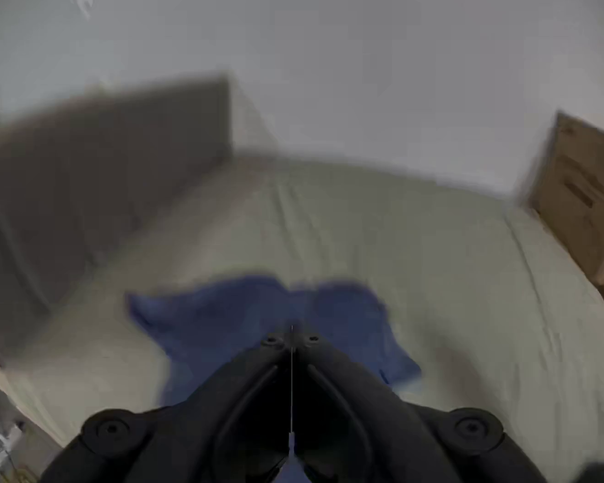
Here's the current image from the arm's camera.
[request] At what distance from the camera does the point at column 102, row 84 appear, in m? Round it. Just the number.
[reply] 0.98
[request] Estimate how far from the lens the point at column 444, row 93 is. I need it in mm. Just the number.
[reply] 835
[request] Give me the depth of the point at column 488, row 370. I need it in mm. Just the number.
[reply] 353
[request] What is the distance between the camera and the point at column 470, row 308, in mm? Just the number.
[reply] 466
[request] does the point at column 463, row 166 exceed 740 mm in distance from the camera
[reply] yep
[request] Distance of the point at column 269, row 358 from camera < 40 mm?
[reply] nope
